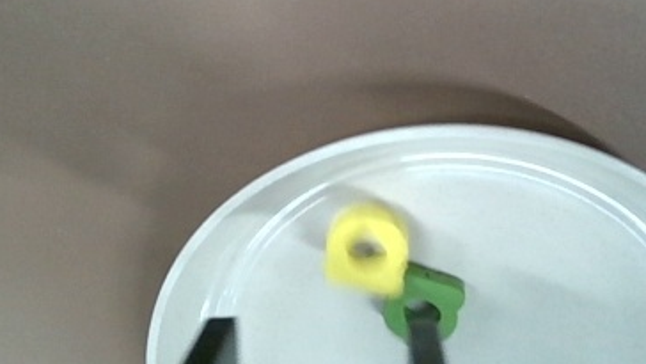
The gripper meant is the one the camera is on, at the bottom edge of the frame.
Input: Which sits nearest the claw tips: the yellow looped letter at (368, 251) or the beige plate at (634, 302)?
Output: The yellow looped letter.
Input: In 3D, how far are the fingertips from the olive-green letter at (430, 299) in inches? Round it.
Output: 2 inches.
